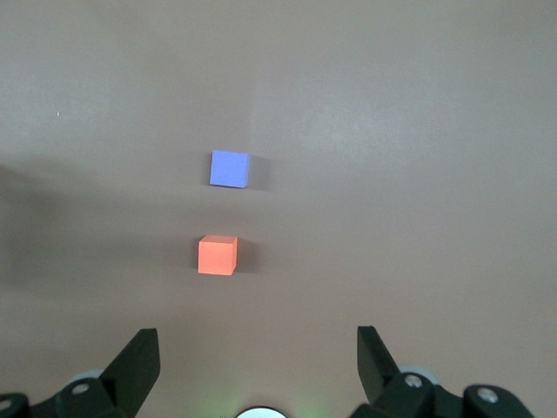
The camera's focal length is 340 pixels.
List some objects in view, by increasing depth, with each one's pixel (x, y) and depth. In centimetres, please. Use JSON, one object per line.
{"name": "blue cube", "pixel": [231, 169], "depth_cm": 59.3}
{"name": "orange cube", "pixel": [217, 254], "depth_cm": 61.8}

